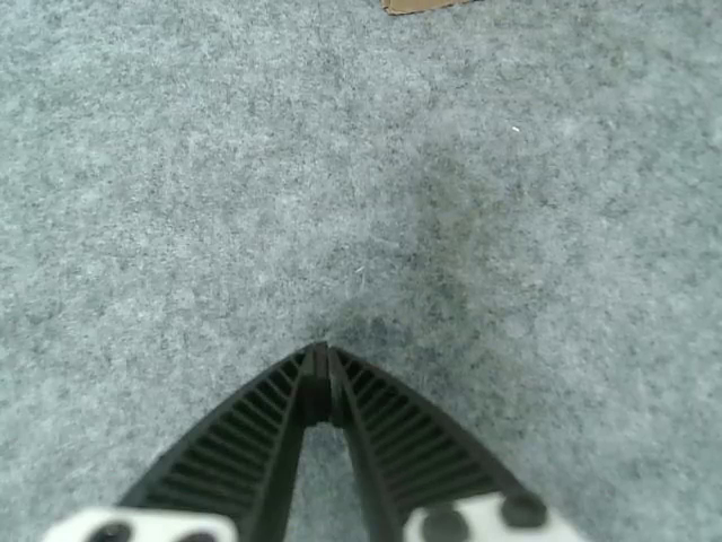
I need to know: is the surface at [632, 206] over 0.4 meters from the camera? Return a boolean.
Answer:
false
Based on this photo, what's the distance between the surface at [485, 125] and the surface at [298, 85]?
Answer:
0.072 meters
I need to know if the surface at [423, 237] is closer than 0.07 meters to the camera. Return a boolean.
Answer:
false
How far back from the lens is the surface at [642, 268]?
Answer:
0.177 meters
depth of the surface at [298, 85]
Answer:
0.191 meters
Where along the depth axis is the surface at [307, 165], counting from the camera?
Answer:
0.181 meters
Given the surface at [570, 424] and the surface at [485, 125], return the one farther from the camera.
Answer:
the surface at [485, 125]
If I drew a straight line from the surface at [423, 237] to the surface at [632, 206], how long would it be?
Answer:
0.078 meters
